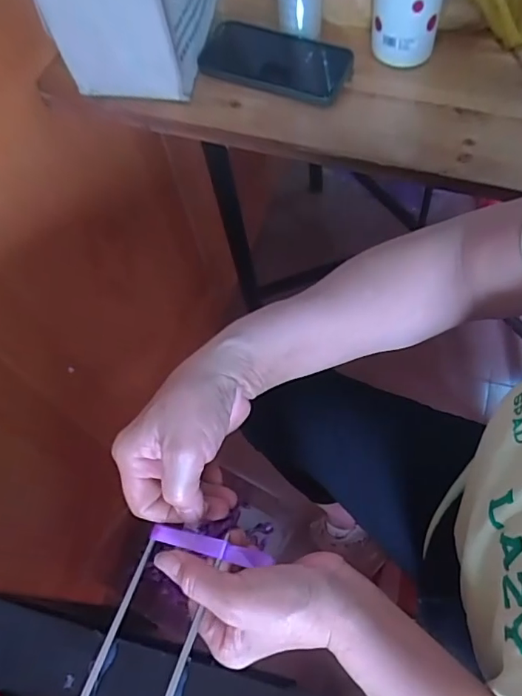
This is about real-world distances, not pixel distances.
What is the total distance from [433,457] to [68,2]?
23.13 inches

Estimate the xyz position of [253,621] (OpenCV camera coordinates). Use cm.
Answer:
(-0.4, 15.8, 27.2)

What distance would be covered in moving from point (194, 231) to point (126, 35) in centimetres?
47.3

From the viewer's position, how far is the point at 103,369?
86.9 cm

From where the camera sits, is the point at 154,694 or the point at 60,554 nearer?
the point at 154,694

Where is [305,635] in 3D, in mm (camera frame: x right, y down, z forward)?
(26, 169, 270)

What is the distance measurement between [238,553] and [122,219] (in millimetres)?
632

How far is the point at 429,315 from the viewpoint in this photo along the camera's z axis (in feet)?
1.222

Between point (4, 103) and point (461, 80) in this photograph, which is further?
point (4, 103)

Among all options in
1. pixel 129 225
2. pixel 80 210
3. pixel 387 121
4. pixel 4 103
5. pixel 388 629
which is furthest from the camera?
pixel 129 225

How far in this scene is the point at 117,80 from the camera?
59.7 centimetres

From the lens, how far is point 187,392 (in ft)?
1.010

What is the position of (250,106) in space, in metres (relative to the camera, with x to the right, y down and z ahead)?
(-0.004, -0.253, 0.591)

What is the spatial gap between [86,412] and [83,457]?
7.7 cm

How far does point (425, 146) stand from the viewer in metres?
0.533

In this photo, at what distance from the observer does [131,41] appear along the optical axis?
551 millimetres

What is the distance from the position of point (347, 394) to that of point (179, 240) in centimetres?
52.2

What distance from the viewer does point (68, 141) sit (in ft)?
2.354

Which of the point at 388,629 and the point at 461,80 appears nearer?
the point at 388,629

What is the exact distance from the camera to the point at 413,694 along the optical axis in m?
0.251

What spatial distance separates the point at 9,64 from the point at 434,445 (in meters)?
0.649

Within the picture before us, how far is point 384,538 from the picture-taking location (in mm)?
584

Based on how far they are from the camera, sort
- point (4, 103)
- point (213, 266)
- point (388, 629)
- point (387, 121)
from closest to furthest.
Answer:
1. point (388, 629)
2. point (387, 121)
3. point (4, 103)
4. point (213, 266)
